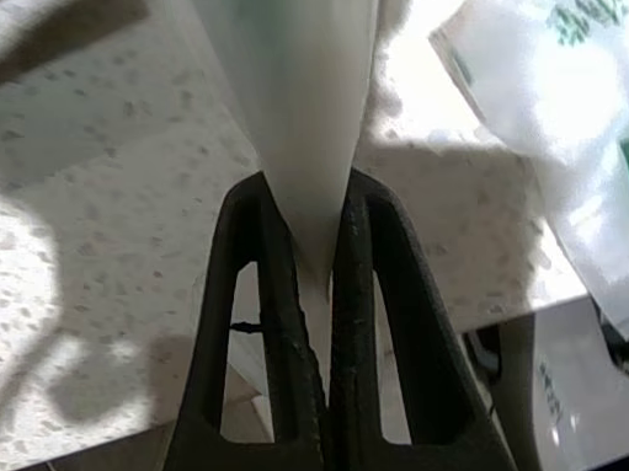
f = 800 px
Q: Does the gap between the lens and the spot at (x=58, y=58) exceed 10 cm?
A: yes
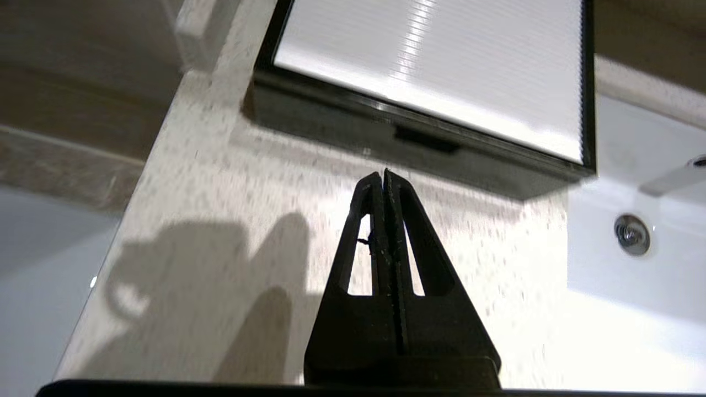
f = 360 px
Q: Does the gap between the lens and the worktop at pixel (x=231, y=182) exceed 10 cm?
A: yes
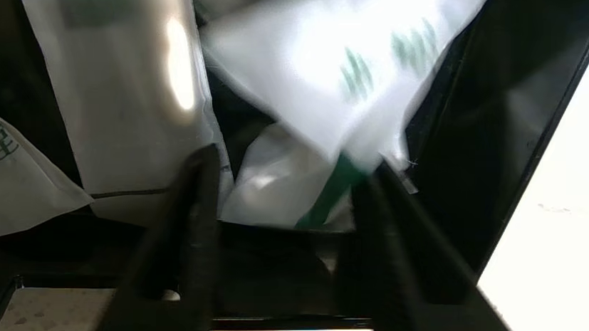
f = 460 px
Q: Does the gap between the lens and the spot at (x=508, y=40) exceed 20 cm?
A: no
